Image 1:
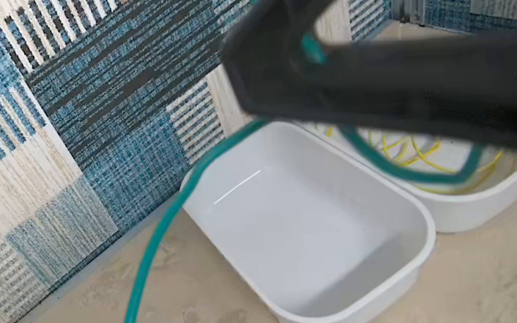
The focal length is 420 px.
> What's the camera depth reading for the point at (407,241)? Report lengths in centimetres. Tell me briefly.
It's about 46.2 centimetres away.
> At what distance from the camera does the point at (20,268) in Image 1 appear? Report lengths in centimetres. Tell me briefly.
Around 50.1 centimetres.
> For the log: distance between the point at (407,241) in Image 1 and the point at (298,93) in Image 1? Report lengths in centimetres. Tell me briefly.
Straight line: 40.6 centimetres.
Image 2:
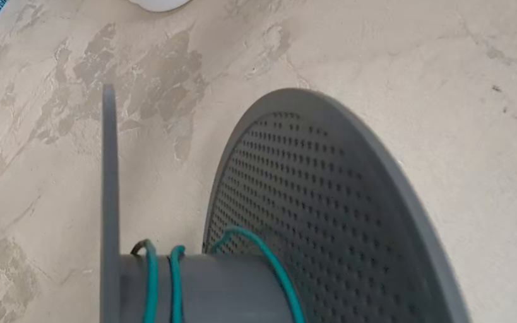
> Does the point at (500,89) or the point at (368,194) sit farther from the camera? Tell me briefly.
My answer is the point at (500,89).
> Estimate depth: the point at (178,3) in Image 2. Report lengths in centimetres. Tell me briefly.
37.3 centimetres or so.
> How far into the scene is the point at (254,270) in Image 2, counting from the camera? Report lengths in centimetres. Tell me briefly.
Depth: 14.2 centimetres.
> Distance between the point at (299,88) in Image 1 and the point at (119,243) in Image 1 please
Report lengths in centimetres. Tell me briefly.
Best guess: 54.9 centimetres.
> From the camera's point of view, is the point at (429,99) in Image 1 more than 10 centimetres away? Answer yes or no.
no
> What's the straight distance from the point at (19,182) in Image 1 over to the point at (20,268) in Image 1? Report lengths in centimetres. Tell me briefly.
Straight line: 12.2 centimetres.
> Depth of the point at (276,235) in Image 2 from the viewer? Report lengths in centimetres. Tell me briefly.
I'd estimate 14.8 centimetres.
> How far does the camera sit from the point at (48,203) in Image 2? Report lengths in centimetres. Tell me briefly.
Maybe 33.2 centimetres.
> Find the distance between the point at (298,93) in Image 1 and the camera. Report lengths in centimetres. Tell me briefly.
Depth: 8.5 centimetres.
